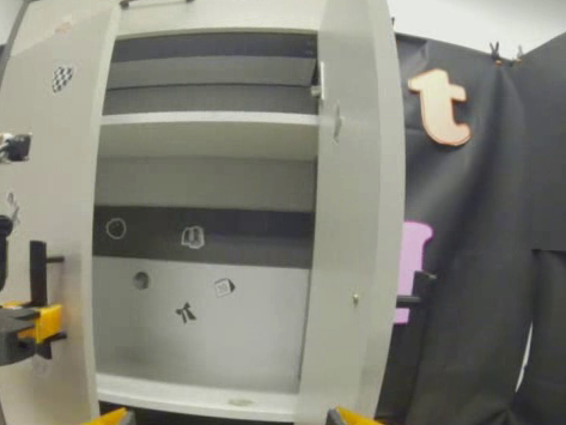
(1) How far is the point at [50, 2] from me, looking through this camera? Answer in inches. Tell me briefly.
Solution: The point at [50, 2] lies at roughly 19.2 inches from the camera.
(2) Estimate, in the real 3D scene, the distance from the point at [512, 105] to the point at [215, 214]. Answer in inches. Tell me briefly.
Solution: Between the point at [512, 105] and the point at [215, 214], the distance is 42.1 inches.
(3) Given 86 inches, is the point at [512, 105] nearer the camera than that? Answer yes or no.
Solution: Yes.
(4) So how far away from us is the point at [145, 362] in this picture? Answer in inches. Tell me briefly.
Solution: The point at [145, 362] is at a depth of 30.2 inches.
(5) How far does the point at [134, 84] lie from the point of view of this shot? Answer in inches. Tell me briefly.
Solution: Measured from the camera, the point at [134, 84] is 29.0 inches away.
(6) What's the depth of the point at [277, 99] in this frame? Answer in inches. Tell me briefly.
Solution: The point at [277, 99] has a depth from the camera of 30.6 inches.
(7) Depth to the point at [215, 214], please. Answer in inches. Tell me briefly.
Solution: The distance between the lens and the point at [215, 214] is 31.7 inches.
